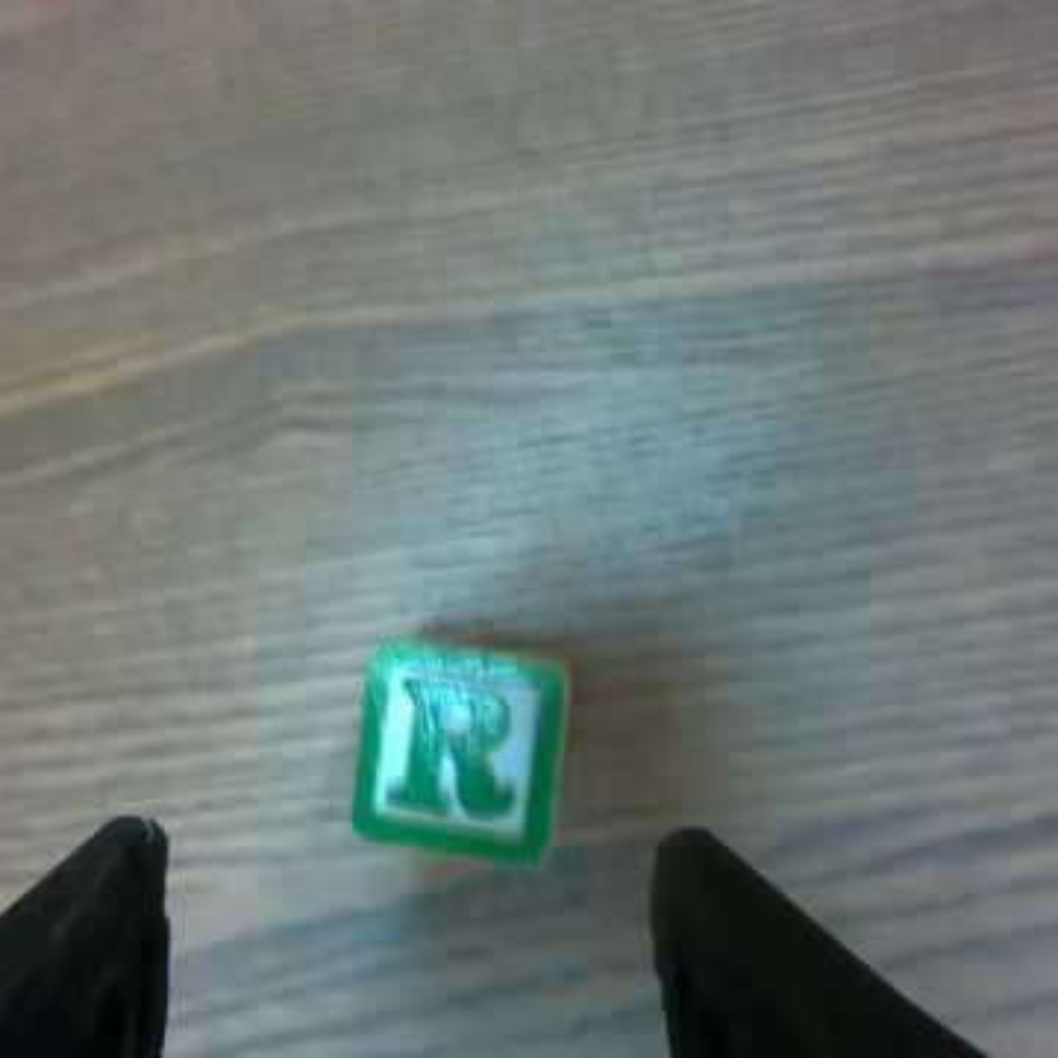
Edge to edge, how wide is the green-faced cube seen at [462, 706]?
30 mm
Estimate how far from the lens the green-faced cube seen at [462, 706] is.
140 mm
